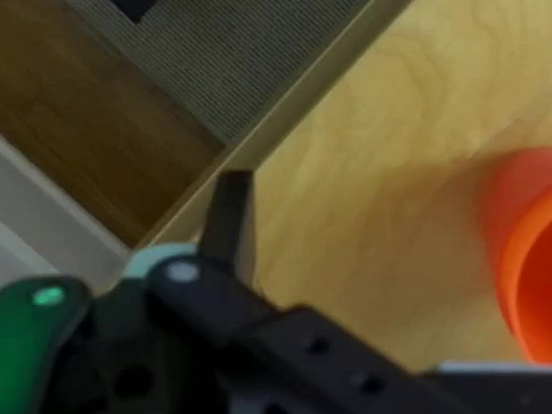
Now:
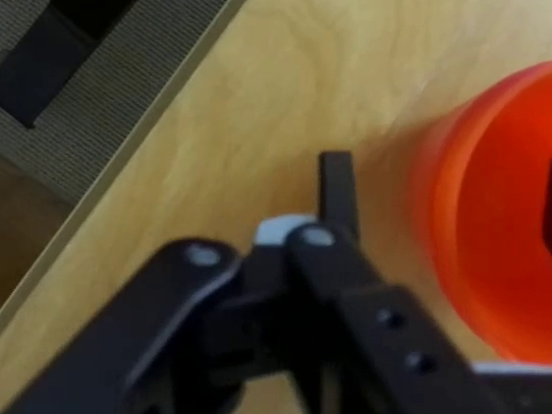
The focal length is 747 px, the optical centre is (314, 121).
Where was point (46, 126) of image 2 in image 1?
[150, 19]
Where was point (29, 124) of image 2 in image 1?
[136, 19]
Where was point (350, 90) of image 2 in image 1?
[448, 120]
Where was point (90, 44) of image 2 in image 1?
out of view
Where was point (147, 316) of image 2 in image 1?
on the gripper
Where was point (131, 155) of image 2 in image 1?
[273, 147]
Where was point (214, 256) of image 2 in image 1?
on the gripper
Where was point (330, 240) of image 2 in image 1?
on the gripper
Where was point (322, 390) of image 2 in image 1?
on the gripper
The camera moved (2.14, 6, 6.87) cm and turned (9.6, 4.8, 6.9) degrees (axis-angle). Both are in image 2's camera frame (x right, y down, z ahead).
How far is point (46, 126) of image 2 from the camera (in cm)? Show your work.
Match in image 1: (150, 19)
Lens distortion: small
With the camera's turn undone = (150, 19) rotated by (-9.6, -4.8, -6.9) degrees = (81, 168)
Parallax in y = 168 - 126 = 42 px
Pixels from centre = 168 - 121 = 47 px
Depth = (focal length · move down - pixels from centre · move ahead) / parallax = (747 · 6 - 47 · 6.87) / 42 = (4482 - 322.89) / 42 = 4159.11 / 42 = 99.0 cm
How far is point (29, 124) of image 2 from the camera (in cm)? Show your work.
Match in image 1: (136, 19)
Lens distortion: small
With the camera's turn undone = (136, 19) rotated by (-9.6, -4.8, -6.9) degrees = (66, 170)
Parallax in y = 170 - 124 = 46 px
Pixels from centre = 170 - 121 = 49 px
Depth = (focal length · move down - pixels from centre · move ahead) / parallax = (747 · 6 - 49 · 6.87) / 46 = (4482 - 336.63) / 46 = 4145.37 / 46 = 90.1 cm
